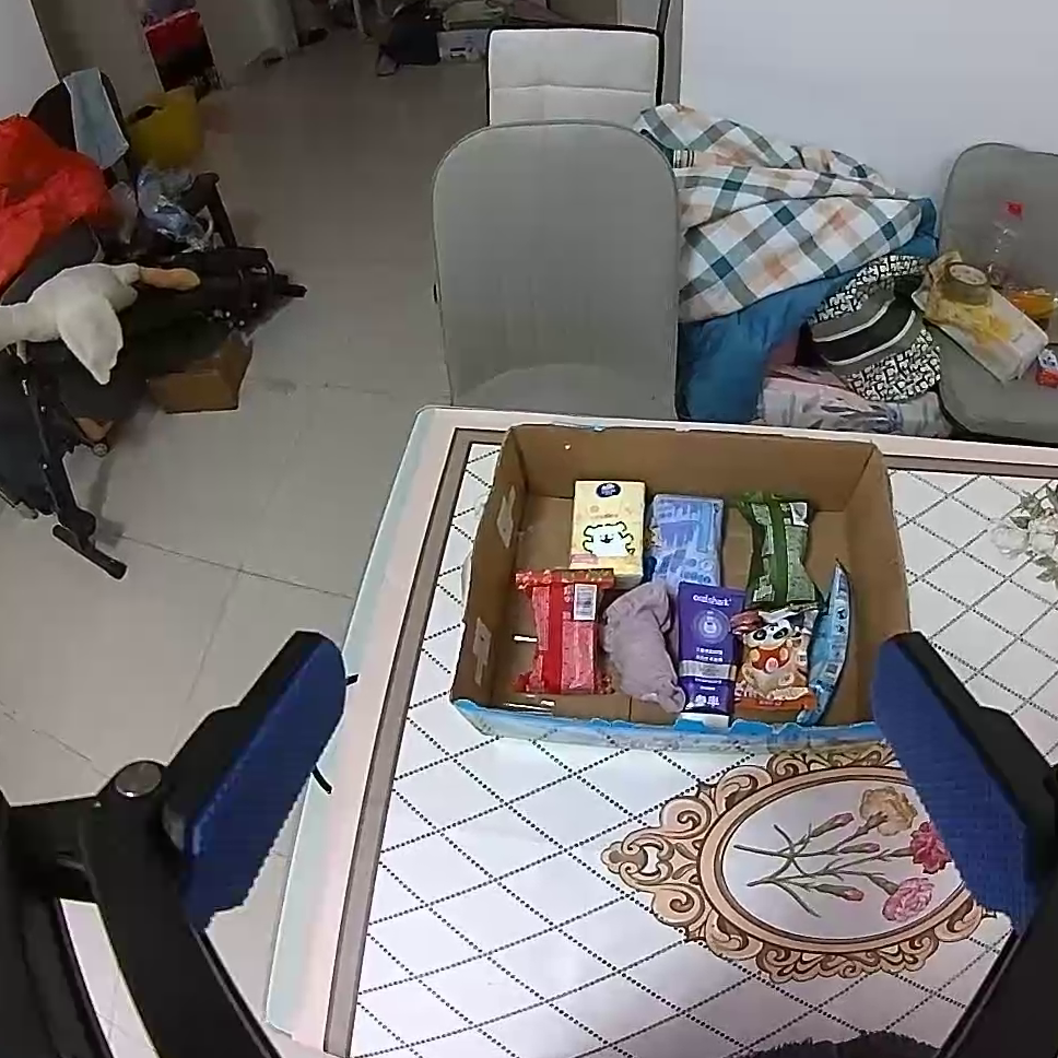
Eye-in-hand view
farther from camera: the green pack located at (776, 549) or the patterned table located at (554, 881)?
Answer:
the green pack
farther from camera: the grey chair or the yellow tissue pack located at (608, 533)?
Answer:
the grey chair
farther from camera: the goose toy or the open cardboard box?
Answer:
the goose toy
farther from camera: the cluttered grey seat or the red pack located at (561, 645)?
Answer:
the cluttered grey seat
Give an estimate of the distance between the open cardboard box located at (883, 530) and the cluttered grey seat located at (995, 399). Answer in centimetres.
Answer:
77.9 cm
